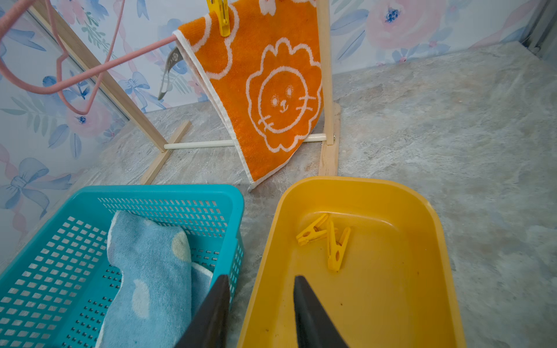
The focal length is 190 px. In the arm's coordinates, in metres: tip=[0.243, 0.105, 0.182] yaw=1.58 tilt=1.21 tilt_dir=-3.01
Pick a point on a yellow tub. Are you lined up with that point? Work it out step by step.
Yellow tub: at (361, 183)
Where the gripper would land, going straight down: (313, 328)
Error right in the image ~ 0.085 m
Error up in the image ~ 0.127 m
Image right, in the arm's axes = (cos(yaw), sin(yaw)) = (cos(1.58), sin(1.58)) = (-0.009, 1.000)
Image up, in the arm's axes = (-sin(yaw), cos(yaw)) = (-1.000, -0.009)
Move = error right * image right + error up * image up = 0.085 * (-0.009, 1.000) + 0.127 * (-1.000, -0.009) = (-0.128, 0.084) m
Goal = tip + move = (0.243, 0.105) + (-0.128, 0.084) = (0.115, 0.189) m
Length of the move = sqrt((-0.128)**2 + 0.084**2) = 0.153 m
Lined up (within 0.02 m)? 0.153 >= 0.02, so no
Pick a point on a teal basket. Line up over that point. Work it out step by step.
Teal basket: at (75, 196)
Where the gripper would land, going straight down: (313, 328)
Error right in the image ~ -0.382 m
Error up in the image ~ 0.175 m
Image right, in the arm's axes = (cos(yaw), sin(yaw)) = (cos(1.58), sin(1.58)) = (-0.009, 1.000)
Image up, in the arm's axes = (-sin(yaw), cos(yaw)) = (-1.000, -0.009)
Move = error right * image right + error up * image up = -0.382 * (-0.009, 1.000) + 0.175 * (-1.000, -0.009) = (-0.172, -0.384) m
Goal = tip + move = (0.243, 0.105) + (-0.172, -0.384) = (0.071, -0.279) m
Length of the move = sqrt((-0.172)**2 + (-0.384)**2) = 0.421 m
Lined up already (within 0.02 m)? 0.421 >= 0.02, so no
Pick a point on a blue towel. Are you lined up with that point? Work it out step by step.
Blue towel: at (151, 264)
Where the gripper would land, going straight down: (313, 328)
Error right in the image ~ -0.196 m
Error up in the image ~ 0.061 m
Image right, in the arm's axes = (cos(yaw), sin(yaw)) = (cos(1.58), sin(1.58)) = (-0.009, 1.000)
Image up, in the arm's axes = (-sin(yaw), cos(yaw)) = (-1.000, -0.009)
Move = error right * image right + error up * image up = -0.196 * (-0.009, 1.000) + 0.061 * (-1.000, -0.009) = (-0.059, -0.197) m
Goal = tip + move = (0.243, 0.105) + (-0.059, -0.197) = (0.184, -0.092) m
Length of the move = sqrt((-0.059)**2 + (-0.197)**2) = 0.206 m
Lined up (within 0.02 m)? 0.206 >= 0.02, so no
